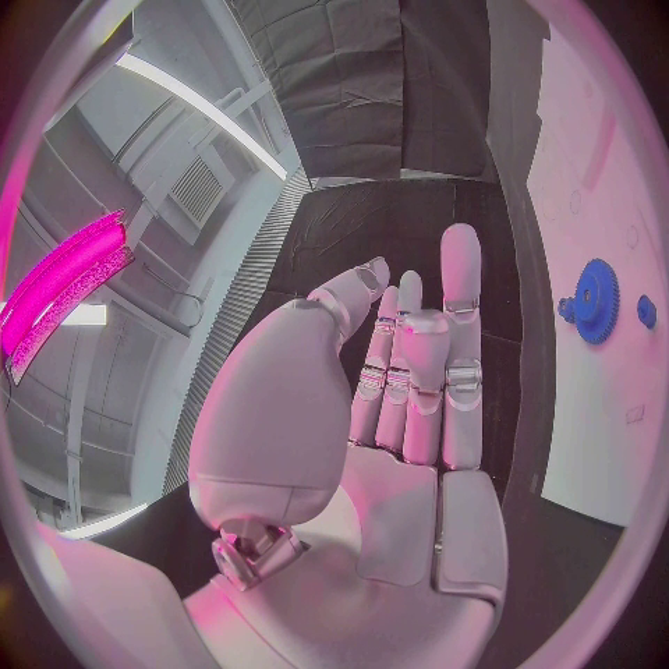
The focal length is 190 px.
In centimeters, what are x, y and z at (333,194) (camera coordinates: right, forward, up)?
(-2.8, 126.6, 84.2)

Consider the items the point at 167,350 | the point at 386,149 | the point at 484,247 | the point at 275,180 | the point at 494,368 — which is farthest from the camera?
the point at 275,180

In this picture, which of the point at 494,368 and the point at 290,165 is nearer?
the point at 494,368

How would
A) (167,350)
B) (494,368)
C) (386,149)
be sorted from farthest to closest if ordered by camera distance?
(167,350) → (386,149) → (494,368)

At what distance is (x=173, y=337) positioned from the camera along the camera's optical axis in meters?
1.39

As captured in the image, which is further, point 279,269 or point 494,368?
point 279,269

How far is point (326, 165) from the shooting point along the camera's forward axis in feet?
4.06

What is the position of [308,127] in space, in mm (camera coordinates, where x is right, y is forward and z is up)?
(-200, 1015, 1162)

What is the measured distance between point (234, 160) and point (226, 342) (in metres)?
1.97

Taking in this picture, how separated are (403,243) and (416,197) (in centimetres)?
32.1

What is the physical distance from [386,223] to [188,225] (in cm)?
193.4

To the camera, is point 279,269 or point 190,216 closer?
point 279,269

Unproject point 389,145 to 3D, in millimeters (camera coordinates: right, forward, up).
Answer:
(325, 942, 956)

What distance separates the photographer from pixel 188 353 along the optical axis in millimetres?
1286

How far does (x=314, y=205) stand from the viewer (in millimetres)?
1309

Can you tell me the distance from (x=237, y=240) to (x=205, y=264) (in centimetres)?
43.2

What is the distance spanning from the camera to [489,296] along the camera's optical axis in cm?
65.7

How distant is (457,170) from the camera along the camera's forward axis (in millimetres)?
865

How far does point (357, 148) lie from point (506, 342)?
1.25m

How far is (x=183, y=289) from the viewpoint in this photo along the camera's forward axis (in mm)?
1647

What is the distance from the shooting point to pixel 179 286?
1.60 metres

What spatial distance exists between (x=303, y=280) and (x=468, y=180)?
3.761 ft

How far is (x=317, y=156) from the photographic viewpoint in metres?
1.20
